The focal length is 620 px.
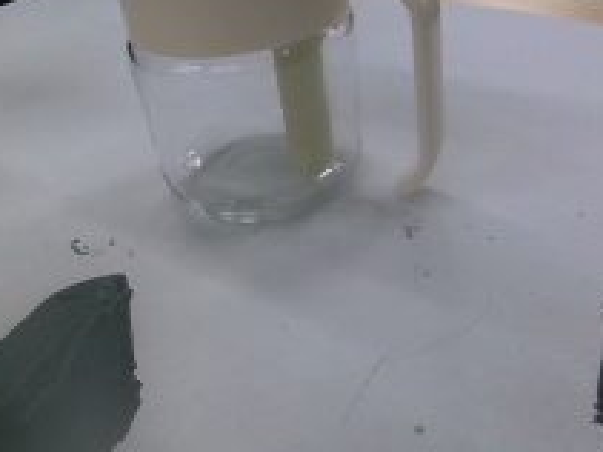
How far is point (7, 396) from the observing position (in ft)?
0.213

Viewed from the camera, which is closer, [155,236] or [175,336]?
[175,336]

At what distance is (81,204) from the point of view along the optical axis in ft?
0.902

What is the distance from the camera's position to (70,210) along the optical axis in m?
0.272

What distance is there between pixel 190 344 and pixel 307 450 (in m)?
0.056

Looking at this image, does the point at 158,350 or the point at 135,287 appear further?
the point at 135,287

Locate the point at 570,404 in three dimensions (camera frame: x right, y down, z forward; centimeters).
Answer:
(7.2, 4.8, 16.3)

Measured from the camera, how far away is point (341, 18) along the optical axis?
0.221 meters

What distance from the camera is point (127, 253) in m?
0.242

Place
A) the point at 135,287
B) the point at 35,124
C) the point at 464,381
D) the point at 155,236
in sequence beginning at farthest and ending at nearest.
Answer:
the point at 35,124
the point at 155,236
the point at 135,287
the point at 464,381

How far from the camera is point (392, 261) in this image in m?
0.219

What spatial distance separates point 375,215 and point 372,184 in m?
0.023

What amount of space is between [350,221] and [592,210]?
90mm

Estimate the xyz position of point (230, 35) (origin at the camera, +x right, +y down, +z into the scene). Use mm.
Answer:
(-22, -59, 198)

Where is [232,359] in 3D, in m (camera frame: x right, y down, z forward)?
(-0.021, 0.042, 0.192)

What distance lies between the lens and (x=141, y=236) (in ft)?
0.820

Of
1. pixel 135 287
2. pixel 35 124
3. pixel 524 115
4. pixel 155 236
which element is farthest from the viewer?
pixel 35 124

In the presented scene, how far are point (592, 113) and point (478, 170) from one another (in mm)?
72

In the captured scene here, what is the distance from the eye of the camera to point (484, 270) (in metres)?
0.209

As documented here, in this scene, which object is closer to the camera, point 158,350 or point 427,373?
point 427,373

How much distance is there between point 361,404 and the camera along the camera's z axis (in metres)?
0.172

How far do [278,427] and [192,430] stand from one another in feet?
0.080

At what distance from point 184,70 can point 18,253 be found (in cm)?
10.6
